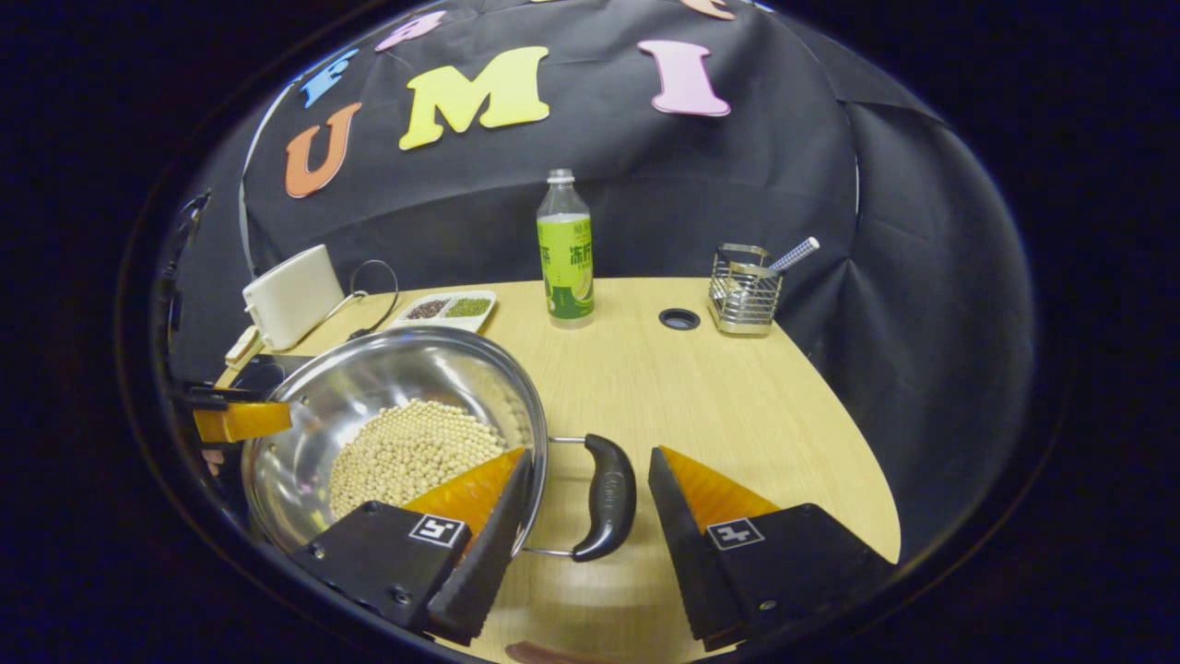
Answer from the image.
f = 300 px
the green bottle width, estimated: 0.057 m.
line length the pot located at (x=424, y=362) to the green bottle located at (x=563, y=215): 0.221 m.
